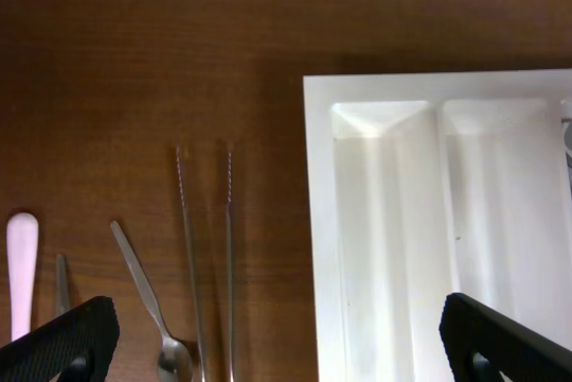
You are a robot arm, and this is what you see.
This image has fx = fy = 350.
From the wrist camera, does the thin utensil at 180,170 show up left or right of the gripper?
Left.

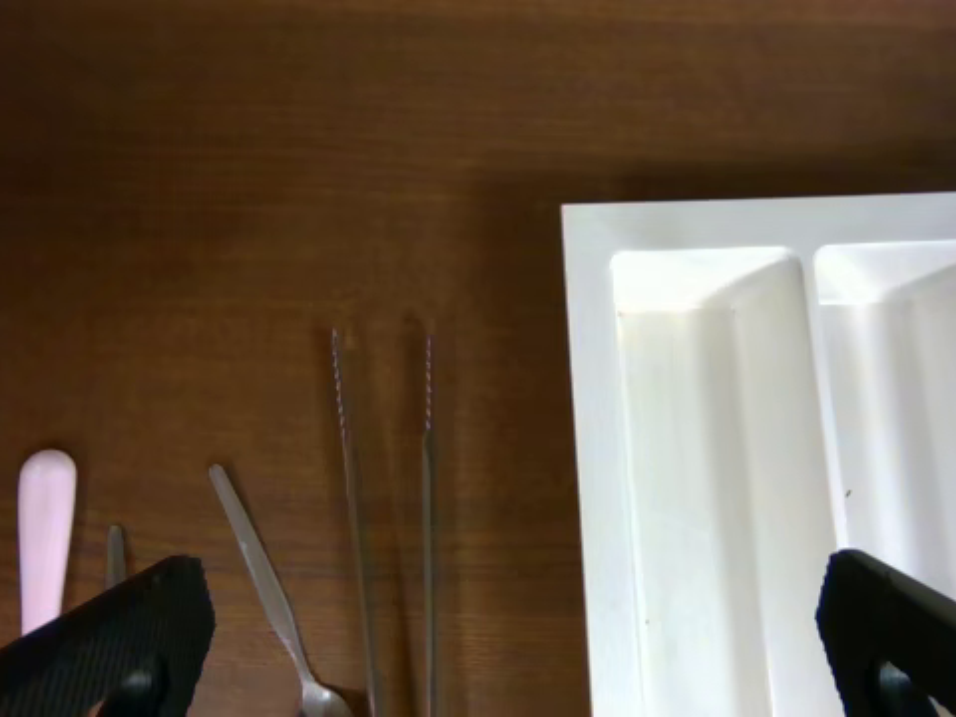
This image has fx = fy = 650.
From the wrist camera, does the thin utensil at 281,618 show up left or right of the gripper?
Left.

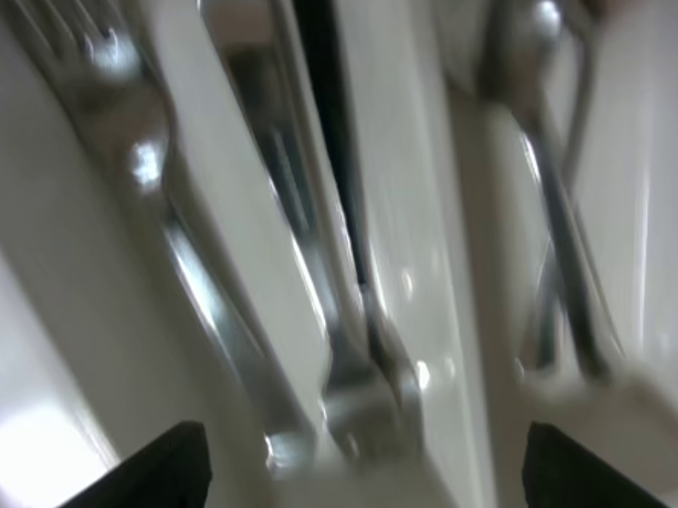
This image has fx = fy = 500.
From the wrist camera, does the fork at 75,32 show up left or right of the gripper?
Left.

